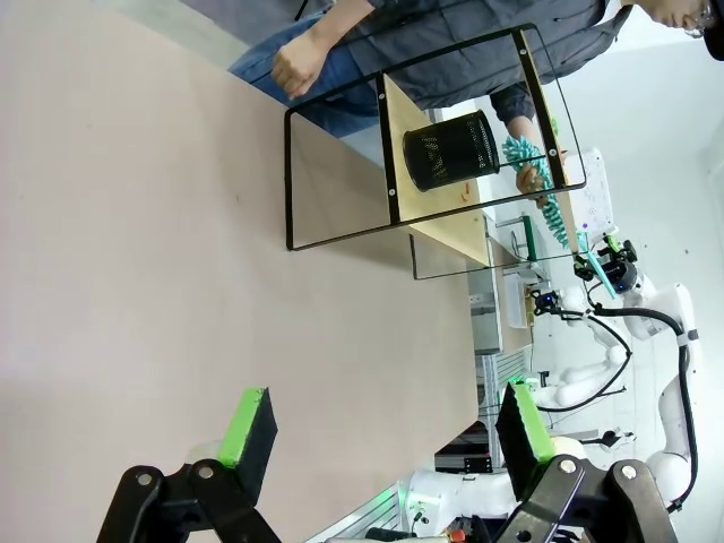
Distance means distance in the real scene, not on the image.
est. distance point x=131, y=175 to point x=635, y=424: 379.2 centimetres.
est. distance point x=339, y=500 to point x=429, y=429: 33.6 centimetres.
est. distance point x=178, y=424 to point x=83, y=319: 13.4 centimetres.
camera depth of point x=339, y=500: 52.6 centimetres.
